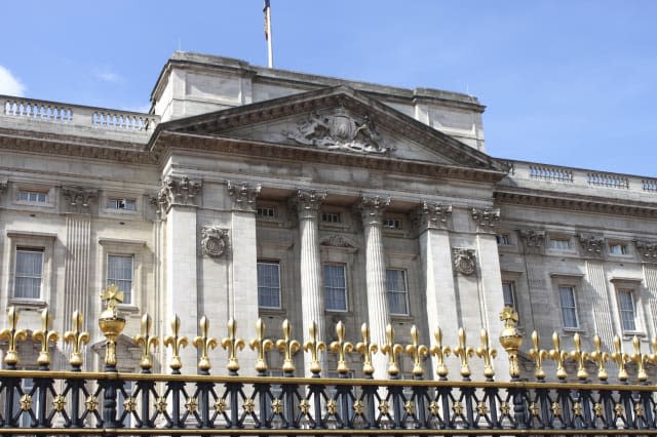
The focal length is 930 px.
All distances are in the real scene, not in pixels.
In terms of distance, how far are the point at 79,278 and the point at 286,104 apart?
10398 millimetres

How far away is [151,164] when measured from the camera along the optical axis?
36.3 m

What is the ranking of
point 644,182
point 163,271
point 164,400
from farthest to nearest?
point 644,182, point 163,271, point 164,400

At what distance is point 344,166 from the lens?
3747 cm

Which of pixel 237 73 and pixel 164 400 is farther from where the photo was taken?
pixel 237 73

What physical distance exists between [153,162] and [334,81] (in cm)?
859

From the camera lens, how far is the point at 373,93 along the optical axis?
132ft

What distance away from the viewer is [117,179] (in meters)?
35.8

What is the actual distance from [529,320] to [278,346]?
31.4 metres

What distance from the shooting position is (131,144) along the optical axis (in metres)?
35.7

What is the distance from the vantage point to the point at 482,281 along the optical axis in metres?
38.4

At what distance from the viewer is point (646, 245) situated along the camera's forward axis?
4538cm

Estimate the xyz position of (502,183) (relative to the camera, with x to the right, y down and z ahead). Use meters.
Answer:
(7.92, -1.61, 42.50)

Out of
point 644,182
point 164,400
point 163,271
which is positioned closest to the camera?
point 164,400

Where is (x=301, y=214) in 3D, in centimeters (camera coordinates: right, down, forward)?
(-106, -14, 3631)

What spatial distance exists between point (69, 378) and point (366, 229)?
89.0ft

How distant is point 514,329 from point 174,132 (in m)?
23.1

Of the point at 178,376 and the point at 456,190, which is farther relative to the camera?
the point at 456,190

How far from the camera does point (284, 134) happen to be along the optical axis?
36.8 meters

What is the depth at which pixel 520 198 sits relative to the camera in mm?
42781

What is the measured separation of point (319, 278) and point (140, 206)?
7.42m

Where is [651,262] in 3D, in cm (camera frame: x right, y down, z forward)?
(1573, 213, 4547)

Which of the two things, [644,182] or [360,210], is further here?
[644,182]
